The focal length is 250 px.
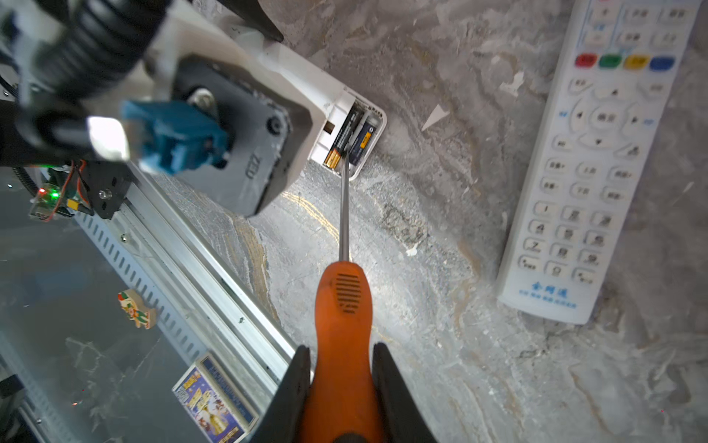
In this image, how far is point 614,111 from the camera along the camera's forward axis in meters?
0.131

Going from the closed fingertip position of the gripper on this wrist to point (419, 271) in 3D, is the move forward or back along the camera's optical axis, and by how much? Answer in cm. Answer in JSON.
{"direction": "forward", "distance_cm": 10.1}

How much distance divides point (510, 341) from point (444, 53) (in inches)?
7.81

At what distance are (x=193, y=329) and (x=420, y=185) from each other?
0.933ft

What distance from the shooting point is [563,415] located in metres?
0.178

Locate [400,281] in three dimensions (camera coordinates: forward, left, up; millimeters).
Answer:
(201, -50, -49)

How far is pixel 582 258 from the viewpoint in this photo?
0.464 ft

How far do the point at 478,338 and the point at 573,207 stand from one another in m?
0.107

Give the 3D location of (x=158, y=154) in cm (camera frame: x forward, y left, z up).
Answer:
(5.0, 3.6, 1.2)

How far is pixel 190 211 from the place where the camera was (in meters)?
0.260

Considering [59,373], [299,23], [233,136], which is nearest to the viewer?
[233,136]

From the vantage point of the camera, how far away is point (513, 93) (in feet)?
0.522

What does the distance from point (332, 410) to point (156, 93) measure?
0.281 feet

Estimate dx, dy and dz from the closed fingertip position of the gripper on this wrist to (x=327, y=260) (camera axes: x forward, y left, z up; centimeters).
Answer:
(12.5, 0.9, 1.5)

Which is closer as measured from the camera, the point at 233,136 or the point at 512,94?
the point at 233,136

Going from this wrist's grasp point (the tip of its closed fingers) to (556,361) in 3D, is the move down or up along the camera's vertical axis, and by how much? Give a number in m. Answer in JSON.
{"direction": "down", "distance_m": 0.045}

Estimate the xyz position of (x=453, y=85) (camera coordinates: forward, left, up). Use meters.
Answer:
(0.169, -0.079, 0.085)

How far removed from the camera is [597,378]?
168 mm

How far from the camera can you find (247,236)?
24.2 cm

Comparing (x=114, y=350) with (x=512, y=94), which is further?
(x=114, y=350)

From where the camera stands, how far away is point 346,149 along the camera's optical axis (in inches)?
6.99

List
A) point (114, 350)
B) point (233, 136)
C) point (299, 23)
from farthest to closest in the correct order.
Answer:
point (114, 350)
point (299, 23)
point (233, 136)

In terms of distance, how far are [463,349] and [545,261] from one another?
0.089m

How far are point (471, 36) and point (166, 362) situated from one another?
43.4cm

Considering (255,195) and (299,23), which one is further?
(299,23)

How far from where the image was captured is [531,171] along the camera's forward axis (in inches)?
5.85

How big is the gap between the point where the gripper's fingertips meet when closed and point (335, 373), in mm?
25
